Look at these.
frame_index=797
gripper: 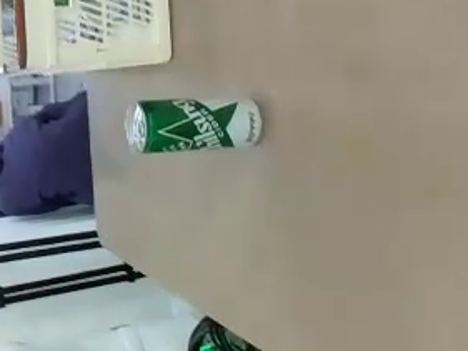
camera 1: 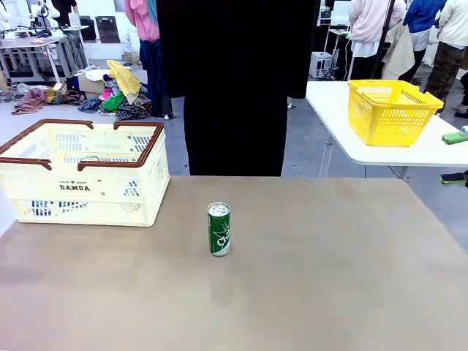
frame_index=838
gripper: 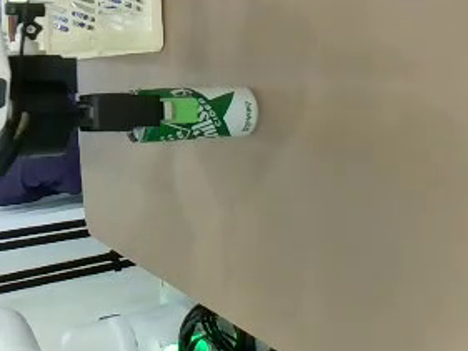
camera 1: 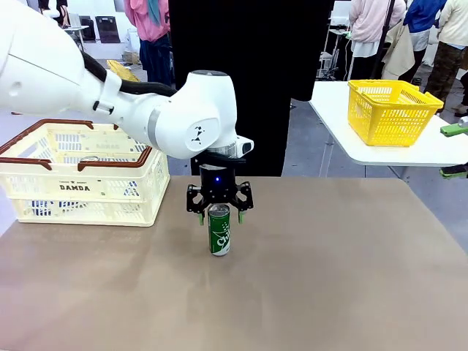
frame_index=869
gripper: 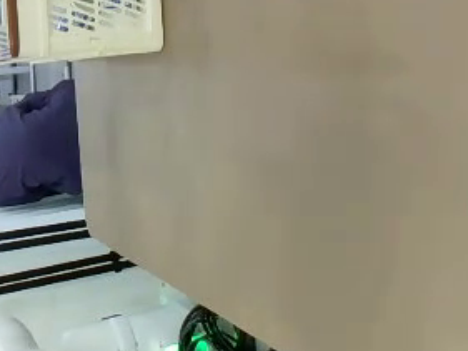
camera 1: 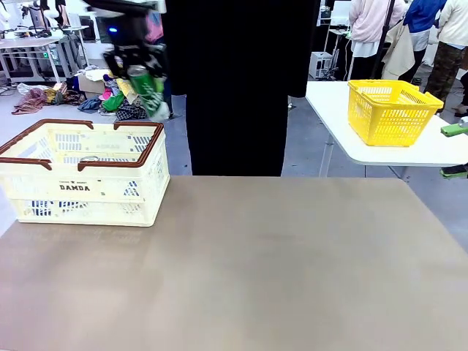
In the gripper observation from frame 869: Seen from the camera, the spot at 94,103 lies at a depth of 1.04 meters.
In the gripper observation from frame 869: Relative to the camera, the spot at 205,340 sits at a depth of 0.99 meters.
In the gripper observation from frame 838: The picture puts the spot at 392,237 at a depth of 0.48 meters.
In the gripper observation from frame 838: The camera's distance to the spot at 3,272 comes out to 1.59 meters.
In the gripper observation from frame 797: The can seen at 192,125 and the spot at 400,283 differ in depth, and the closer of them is the spot at 400,283.
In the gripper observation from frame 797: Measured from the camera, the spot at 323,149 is 0.55 meters away.
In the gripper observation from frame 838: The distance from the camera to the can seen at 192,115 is 0.56 meters.
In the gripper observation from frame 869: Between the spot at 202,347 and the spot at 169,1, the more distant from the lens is the spot at 202,347.
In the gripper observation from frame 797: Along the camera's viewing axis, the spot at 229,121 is 0.60 meters out.
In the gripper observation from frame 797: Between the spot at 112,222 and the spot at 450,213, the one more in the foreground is the spot at 450,213.
